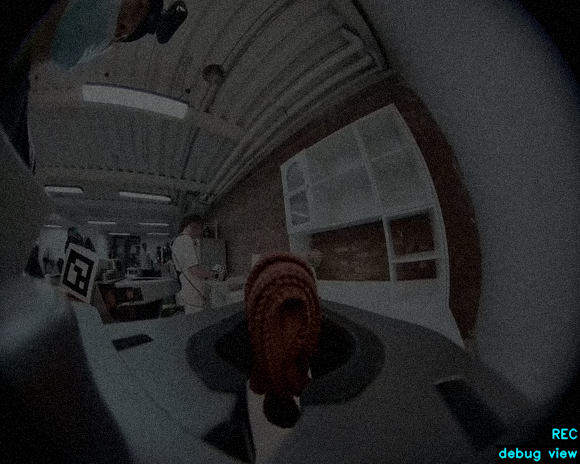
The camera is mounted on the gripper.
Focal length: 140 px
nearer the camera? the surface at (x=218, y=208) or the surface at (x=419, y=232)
the surface at (x=419, y=232)
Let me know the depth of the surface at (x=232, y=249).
The depth is 271 centimeters.
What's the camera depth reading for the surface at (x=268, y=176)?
Depth: 194 centimeters.
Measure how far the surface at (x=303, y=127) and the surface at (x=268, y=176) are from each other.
~81 centimeters
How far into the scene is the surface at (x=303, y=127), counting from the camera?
Depth: 150 centimeters.
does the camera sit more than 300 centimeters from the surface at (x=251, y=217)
No
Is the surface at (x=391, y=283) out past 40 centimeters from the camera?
Yes
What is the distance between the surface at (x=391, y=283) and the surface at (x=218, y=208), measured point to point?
Around 371 centimeters, point to point.
